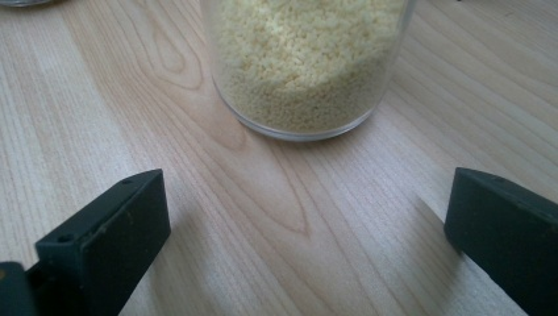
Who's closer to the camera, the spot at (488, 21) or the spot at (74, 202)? The spot at (74, 202) is closer.
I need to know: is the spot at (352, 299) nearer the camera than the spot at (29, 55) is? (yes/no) Yes.
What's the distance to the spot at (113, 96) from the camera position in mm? 148 mm or so.
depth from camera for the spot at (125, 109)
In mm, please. The spot at (125, 109) sits about 144 mm away.
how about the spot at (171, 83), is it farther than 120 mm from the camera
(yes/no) Yes.
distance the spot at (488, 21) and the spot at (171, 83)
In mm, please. That's roughly 195 mm.
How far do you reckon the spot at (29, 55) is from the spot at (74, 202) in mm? It comes to 104 mm.
